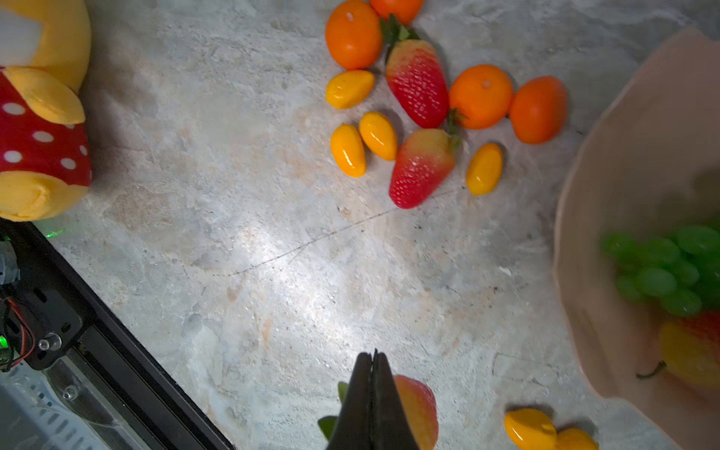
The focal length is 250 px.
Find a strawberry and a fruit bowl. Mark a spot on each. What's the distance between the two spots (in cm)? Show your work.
Strawberry: at (413, 69), depth: about 17.8 cm
Fruit bowl: at (643, 180), depth: about 19.3 cm
Gap across the image: about 19.1 cm
Depth gap = 19.3 - 17.8 = 1.5 cm
Distance = sqrt(gap across the image^2 + depth gap^2) = sqrt(19.1^2 + 1.5^2) = 19.2 cm
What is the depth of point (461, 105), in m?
0.183
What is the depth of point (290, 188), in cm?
21.6
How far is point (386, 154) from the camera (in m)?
0.195
